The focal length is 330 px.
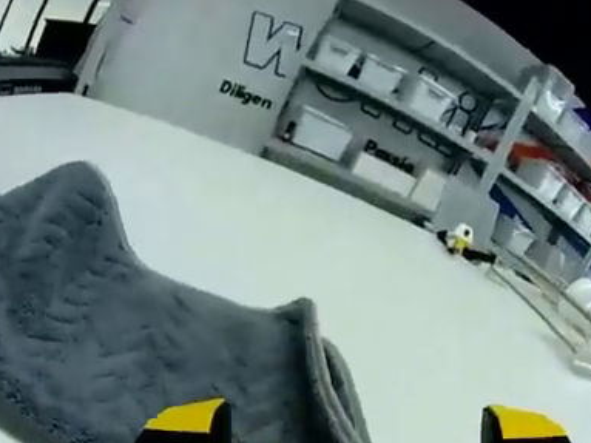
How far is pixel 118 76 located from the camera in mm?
2284

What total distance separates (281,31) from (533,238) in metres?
2.704

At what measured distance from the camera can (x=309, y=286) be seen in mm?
361

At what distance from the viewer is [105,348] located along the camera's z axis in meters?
0.166

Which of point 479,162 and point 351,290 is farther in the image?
point 479,162

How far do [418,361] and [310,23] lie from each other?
8.773 ft

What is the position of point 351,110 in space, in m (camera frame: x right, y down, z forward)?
(0.421, -0.904, 2.507)

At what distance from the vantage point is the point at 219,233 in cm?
39.5

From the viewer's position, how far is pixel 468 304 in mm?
510

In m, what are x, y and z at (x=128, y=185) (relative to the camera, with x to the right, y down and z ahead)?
(-0.235, -0.054, 0.415)

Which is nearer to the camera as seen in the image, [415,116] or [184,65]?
[415,116]

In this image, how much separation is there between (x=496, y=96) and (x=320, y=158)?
1554 mm

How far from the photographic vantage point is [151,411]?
0.141 meters

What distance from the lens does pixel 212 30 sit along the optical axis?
228.5 cm

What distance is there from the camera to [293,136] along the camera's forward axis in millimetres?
2225

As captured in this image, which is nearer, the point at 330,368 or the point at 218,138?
the point at 330,368

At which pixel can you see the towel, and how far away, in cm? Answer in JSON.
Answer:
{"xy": [99, 338], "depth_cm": 17.0}

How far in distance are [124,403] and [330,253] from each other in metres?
0.373
